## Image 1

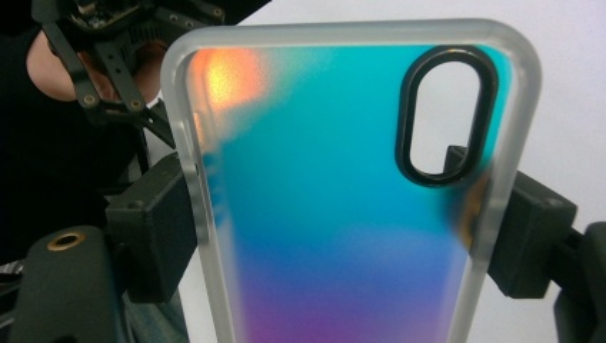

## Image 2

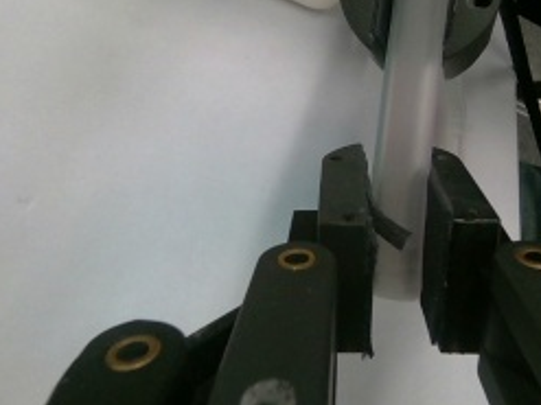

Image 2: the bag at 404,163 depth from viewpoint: 102 mm
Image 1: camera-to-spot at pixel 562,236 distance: 68 mm
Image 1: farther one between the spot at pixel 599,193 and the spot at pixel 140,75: the spot at pixel 140,75
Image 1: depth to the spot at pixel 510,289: 74 mm
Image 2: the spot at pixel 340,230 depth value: 80 mm
